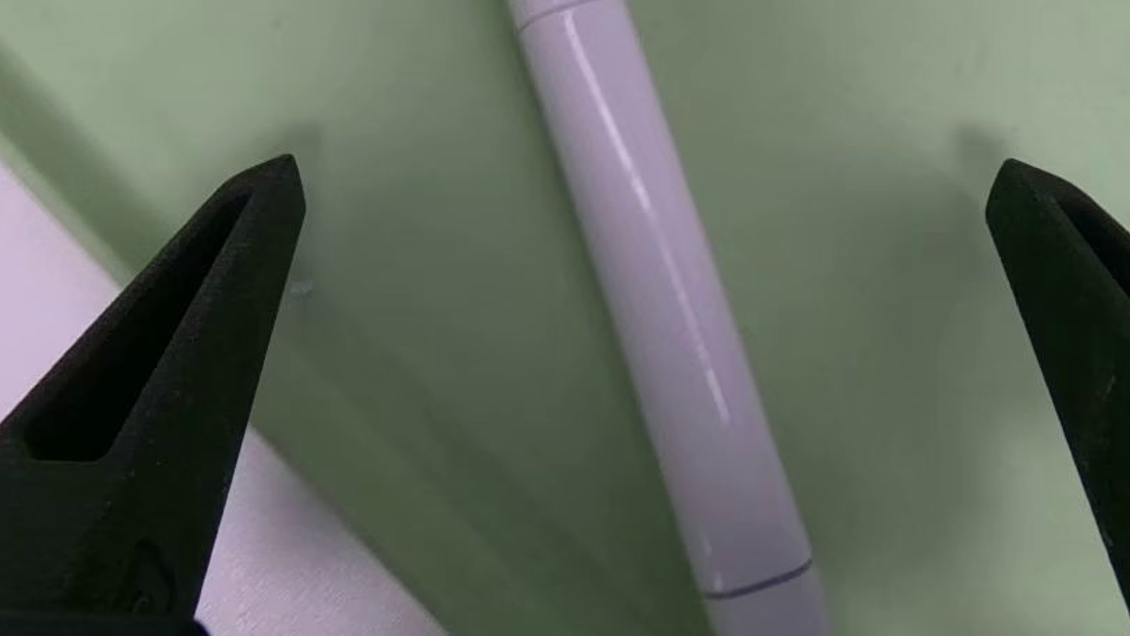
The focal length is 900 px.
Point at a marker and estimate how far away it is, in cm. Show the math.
Location: (661, 267)
Edge pixels: (593, 263), (702, 227)
Apparent span = sqrt((702 - 593)^2 + (263 - 227)^2) = 115 px
Actual span: about 1.5 cm
Depth = focal length * actual span / apparent span = 900 * 1.5 / 115 = 11.7 cm
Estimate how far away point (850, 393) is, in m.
0.13
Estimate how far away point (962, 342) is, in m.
0.13
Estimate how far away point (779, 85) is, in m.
0.13
